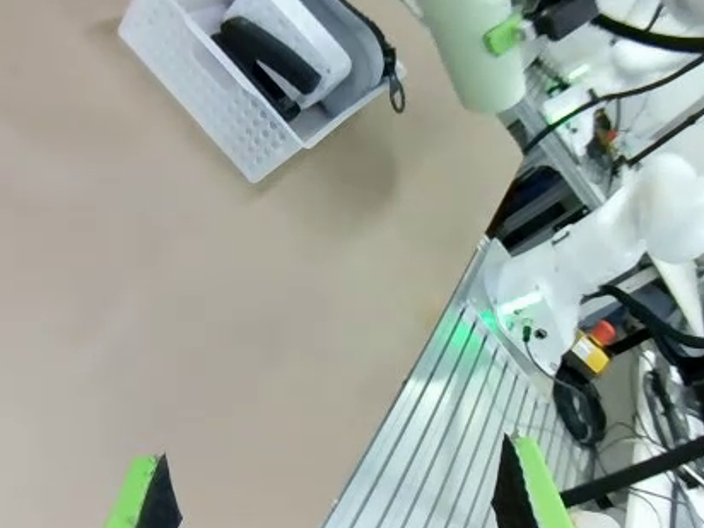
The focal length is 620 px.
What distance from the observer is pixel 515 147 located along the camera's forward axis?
44.08 inches

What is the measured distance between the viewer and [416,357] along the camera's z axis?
0.588 m

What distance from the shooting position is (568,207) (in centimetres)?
264.0

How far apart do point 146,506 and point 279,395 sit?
347 mm

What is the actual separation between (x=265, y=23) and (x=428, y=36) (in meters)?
0.583

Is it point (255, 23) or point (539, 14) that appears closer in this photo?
point (539, 14)

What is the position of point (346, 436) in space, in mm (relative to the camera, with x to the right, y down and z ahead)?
(-4, 137, 476)

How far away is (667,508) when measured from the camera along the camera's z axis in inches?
37.31

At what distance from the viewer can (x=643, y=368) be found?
1155 mm

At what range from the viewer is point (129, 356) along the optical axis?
37.8 cm

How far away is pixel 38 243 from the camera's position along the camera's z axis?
0.368 meters

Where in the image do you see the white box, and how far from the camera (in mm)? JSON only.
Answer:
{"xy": [293, 21], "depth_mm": 595}

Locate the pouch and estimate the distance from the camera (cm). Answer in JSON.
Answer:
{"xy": [352, 17], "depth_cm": 63.5}

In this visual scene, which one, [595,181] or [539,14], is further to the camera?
[595,181]

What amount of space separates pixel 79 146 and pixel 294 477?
0.967ft

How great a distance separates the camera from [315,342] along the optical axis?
1.653 feet

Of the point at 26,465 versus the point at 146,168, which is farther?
the point at 146,168

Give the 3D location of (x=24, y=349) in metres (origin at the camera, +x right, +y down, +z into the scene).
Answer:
(-0.193, 0.049, 0.328)

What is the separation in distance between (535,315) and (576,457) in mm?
268
